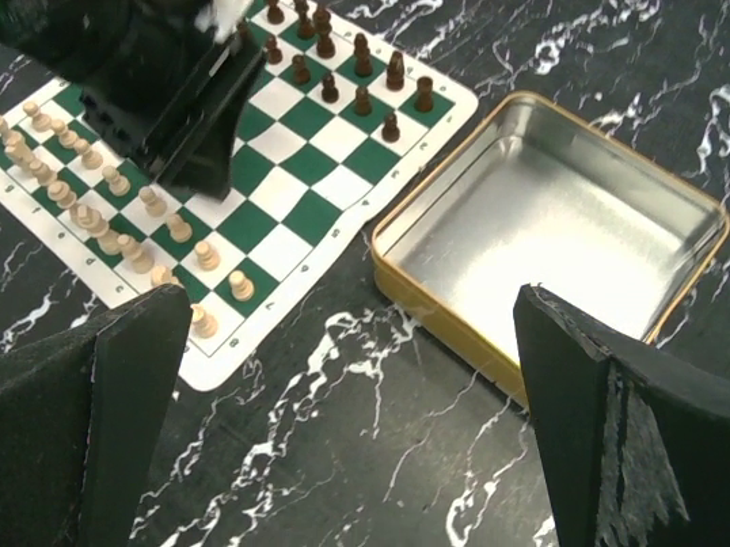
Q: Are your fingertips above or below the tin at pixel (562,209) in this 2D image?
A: below
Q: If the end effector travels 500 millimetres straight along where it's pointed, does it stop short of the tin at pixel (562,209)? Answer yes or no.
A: no
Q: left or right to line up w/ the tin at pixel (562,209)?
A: right
